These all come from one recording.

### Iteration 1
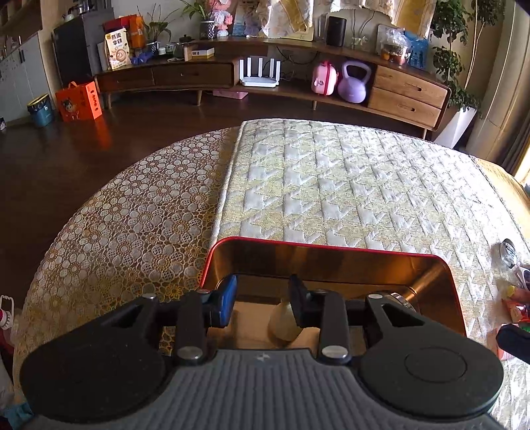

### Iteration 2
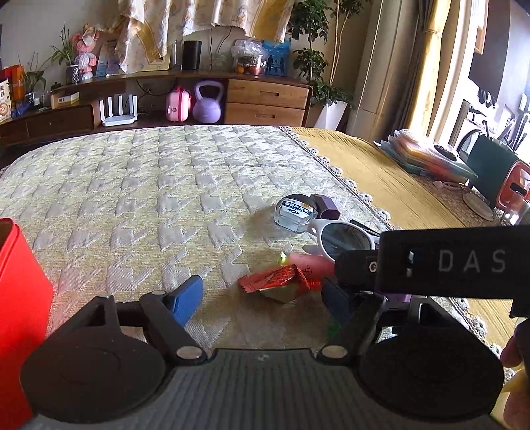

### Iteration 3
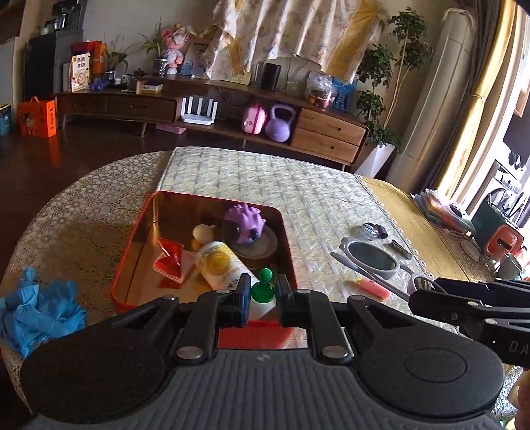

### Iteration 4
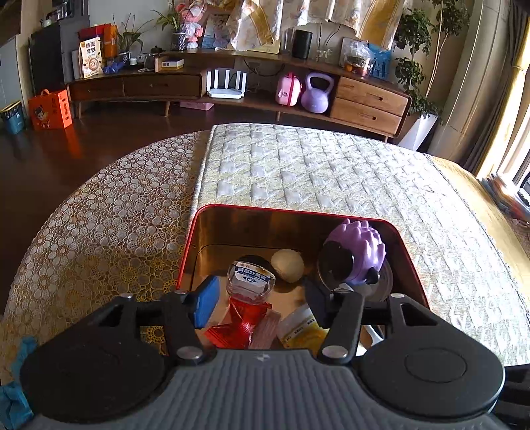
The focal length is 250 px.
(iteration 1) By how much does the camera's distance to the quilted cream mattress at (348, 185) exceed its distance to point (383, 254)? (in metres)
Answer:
0.14 meters.
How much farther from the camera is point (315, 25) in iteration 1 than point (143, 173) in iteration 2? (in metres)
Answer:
0.94 meters.
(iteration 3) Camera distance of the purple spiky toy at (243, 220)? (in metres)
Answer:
0.30 meters.
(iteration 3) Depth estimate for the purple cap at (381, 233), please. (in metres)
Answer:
0.47 meters.
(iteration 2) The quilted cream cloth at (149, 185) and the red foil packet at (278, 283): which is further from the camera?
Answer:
The quilted cream cloth.
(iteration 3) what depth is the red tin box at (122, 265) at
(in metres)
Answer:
0.22 meters.
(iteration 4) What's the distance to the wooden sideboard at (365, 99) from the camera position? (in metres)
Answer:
1.34 meters.
